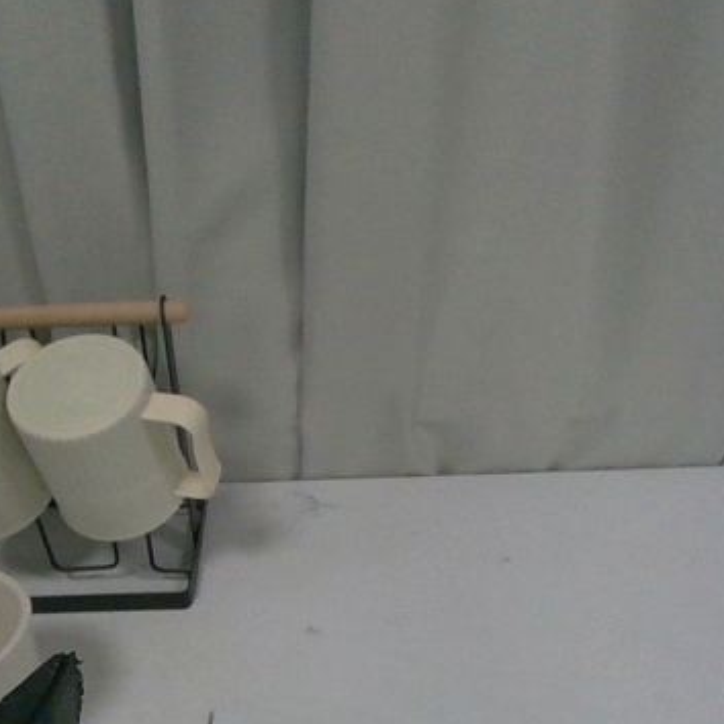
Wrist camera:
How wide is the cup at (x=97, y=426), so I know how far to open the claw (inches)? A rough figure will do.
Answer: Something like 3 inches.
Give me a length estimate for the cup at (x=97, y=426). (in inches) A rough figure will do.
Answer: I'd put the cup at (x=97, y=426) at 5 inches.
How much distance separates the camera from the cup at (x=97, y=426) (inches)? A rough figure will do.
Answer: Roughly 16 inches.
